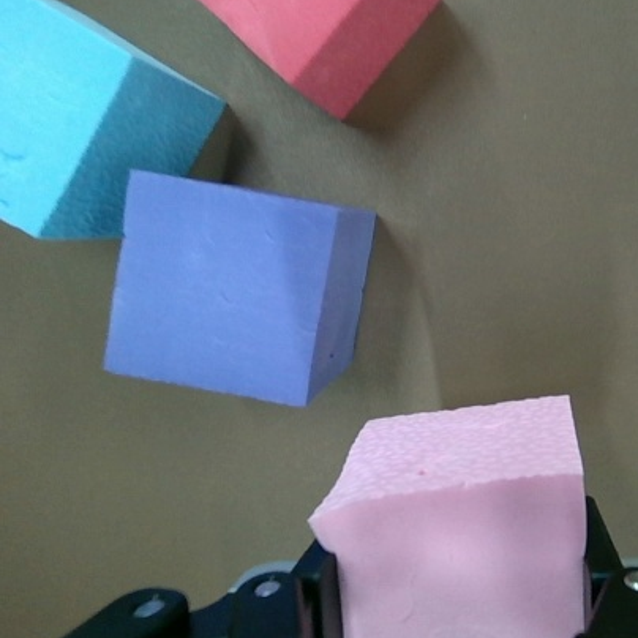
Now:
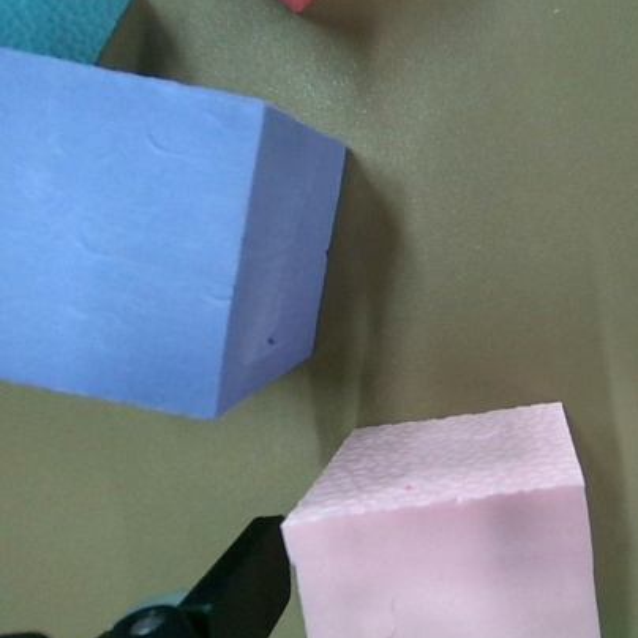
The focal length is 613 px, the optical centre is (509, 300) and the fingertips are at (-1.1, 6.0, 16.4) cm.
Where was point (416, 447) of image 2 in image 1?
[429, 436]
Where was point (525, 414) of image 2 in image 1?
[533, 406]
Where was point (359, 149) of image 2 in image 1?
[384, 215]
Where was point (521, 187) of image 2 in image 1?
[502, 241]
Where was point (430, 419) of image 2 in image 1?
[441, 410]
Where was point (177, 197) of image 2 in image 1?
[282, 268]
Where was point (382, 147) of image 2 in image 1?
[401, 214]
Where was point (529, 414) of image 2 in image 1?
[537, 406]
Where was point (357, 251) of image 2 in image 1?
[383, 288]
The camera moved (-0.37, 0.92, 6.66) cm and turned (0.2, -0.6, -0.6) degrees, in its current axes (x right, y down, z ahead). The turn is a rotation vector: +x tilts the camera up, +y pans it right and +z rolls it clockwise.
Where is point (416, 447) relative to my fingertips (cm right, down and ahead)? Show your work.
Match in image 1: (429, 436)
Lens distortion: small
With the camera's turn undone = (429, 436) rotated by (-0.2, 0.6, 0.6) degrees = (434, 437)
Parallax in x = 434 - 416 = 18 px
Pixels from centre = 434 - 509 = -75 px
Depth = (focal length * move right - pixels from centre * move ahead) / parallax = (613 * (-0.37) - (-75) * 6.66) / 18 = (-226.81 - (-499.5)) / 18 = 272.69 / 18 = 15.1 cm
Right of the camera = (x - centre x) * depth / focal length = (416 - 509) * 15.1 / 613 = -2.3 cm
Down from the camera = (y - centre y) * depth / focal length = (447 - 300) * 15.1 / 613 = 3.6 cm
Offset = (right, down, depth) - fingertips = (-2.3, 3.6, 15.1) - (-1.1, 6.0, 16.4) = (-1.2, -2.4, -1.3) cm
Between the fingers? no
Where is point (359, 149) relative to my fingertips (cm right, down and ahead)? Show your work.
Match in image 1: (384, 215)
Lens distortion: small
With the camera's turn undone = (384, 215) rotated by (-0.2, 0.6, 0.6) degrees = (392, 216)
Parallax in y = 216 - 149 = 67 px
Pixels from centre = 216 - 300 = -84 px
Depth = (focal length * move down - pixels from centre * move ahead) / parallax = (613 * 0.92 - (-84) * 6.66) / 67 = (563.96 - (-559.44)) / 67 = 1123.4 / 67 = 16.8 cm
Right of the camera = (x - centre x) * depth / focal length = (359 - 509) * 16.8 / 613 = -4.1 cm
Down from the camera = (y - centre y) * depth / focal length = (149 - 300) * 16.8 / 613 = -4.1 cm
Offset = (right, down, depth) - fingertips = (-4.1, -4.1, 16.8) - (-1.1, 6.0, 16.4) = (-3.0, -10.1, 0.4) cm
Between the fingers? no
